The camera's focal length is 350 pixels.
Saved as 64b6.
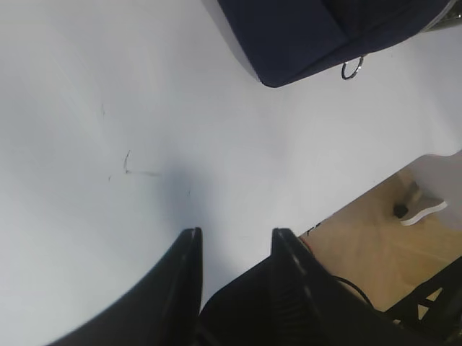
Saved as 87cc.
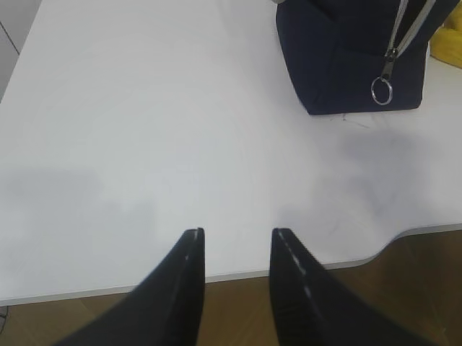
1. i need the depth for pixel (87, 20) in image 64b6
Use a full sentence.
Seen from the camera, pixel (87, 20) in image 64b6 lies at a depth of 31.9 centimetres.
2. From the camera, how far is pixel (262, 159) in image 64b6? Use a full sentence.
Measured from the camera, pixel (262, 159) in image 64b6 is 38.2 centimetres away.
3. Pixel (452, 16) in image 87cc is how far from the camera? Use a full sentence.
Pixel (452, 16) in image 87cc appears at a camera distance of 45.4 centimetres.
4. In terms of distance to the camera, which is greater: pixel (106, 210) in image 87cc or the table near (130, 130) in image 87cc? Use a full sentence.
Of pixel (106, 210) in image 87cc and the table near (130, 130) in image 87cc, the one with the larger depth is the table near (130, 130) in image 87cc.
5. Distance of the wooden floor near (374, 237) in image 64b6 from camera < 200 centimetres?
Yep.
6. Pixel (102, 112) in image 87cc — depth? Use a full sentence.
The distance between the lens and pixel (102, 112) in image 87cc is 47.3 centimetres.
